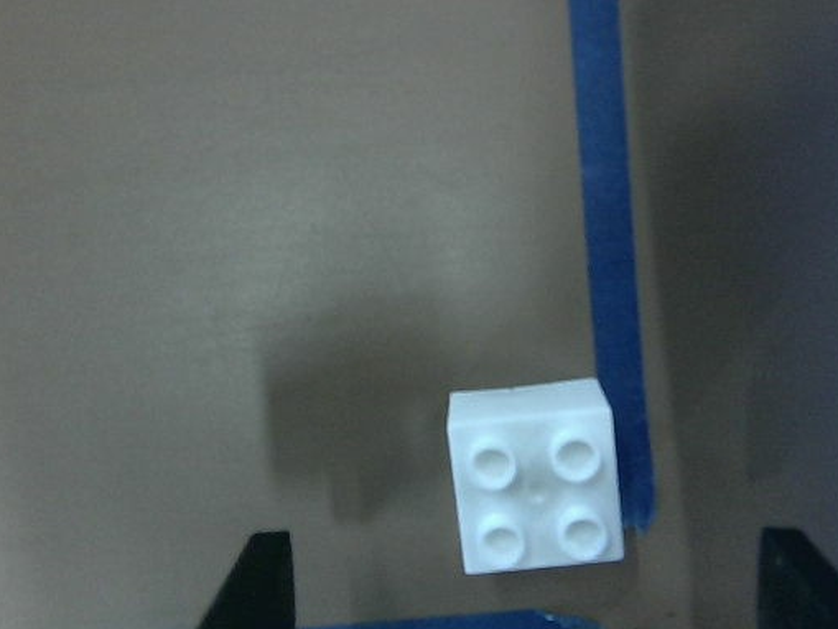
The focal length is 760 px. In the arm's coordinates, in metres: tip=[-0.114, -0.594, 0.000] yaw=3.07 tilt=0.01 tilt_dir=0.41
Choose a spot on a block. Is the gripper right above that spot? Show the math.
Block: pixel (535, 476)
Going straight down, the gripper lands at: (529, 538)
Gap right in the image ~ 0.001 m
Gap up in the image ~ 0.017 m
Image right, in the arm's axes = (cos(yaw), sin(yaw)) = (cos(3.07), sin(3.07)) = (-0.997, 0.072)
Image up, in the arm's axes = (-sin(yaw), cos(yaw)) = (-0.072, -0.997)
Move = gap right * image right + gap up * image up = 0.001 * (-0.997, 0.072) + 0.017 * (-0.072, -0.997) = (-0.002, -0.017) m
Goal = tip + move = (-0.114, -0.594) + (-0.002, -0.017) = (-0.116, -0.611) m
Length of the move = sqrt((-0.002)**2 + (-0.017)**2) = 0.017 m
Lined up (within 0.02 m)? 0.017 < 0.02, so yes
